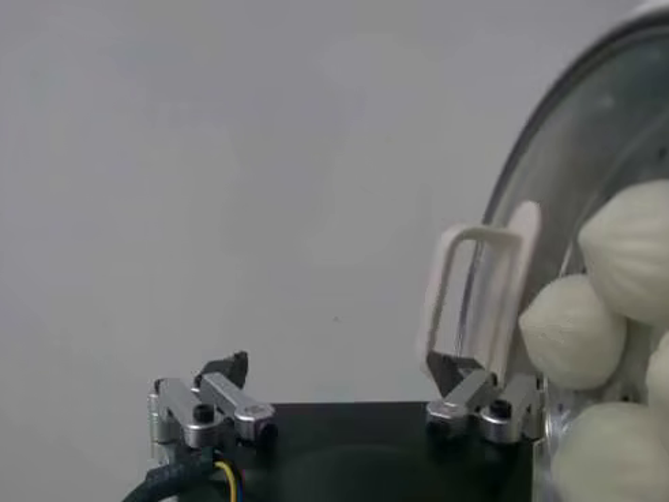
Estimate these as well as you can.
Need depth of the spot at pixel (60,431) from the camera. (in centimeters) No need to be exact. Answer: About 55 centimetres.
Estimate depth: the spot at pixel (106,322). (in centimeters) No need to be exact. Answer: About 55 centimetres.
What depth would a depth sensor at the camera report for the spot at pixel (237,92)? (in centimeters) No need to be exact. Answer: About 55 centimetres.
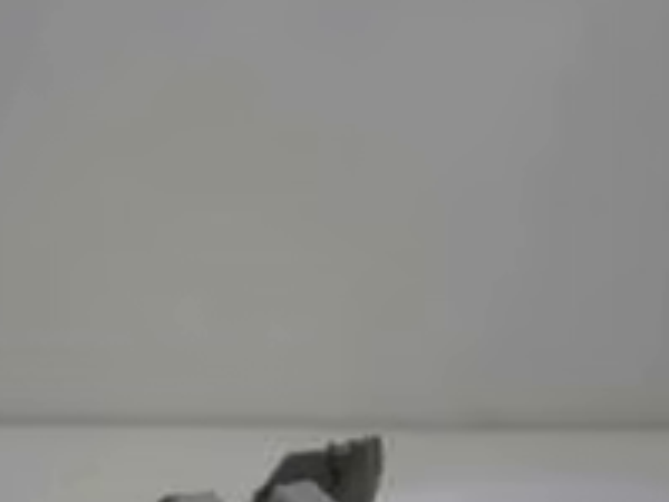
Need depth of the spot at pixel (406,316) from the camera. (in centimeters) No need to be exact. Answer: About 66 centimetres.
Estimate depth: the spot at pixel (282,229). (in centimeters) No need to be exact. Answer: About 67 centimetres.
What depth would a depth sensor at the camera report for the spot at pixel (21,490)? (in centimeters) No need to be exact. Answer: About 62 centimetres.
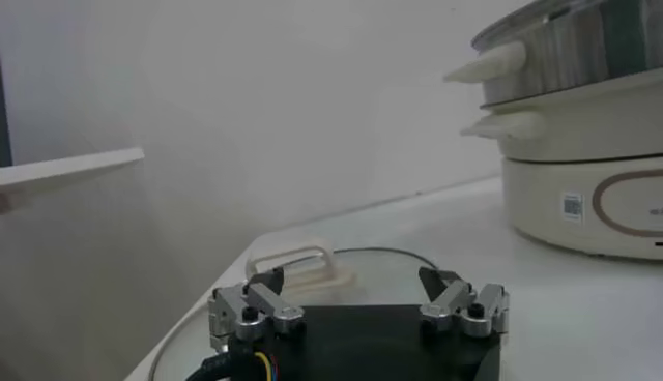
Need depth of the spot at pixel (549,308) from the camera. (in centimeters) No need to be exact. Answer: About 25 centimetres.
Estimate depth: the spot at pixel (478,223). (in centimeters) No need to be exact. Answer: About 45 centimetres.
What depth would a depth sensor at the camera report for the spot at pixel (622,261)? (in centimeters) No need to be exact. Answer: About 28 centimetres.
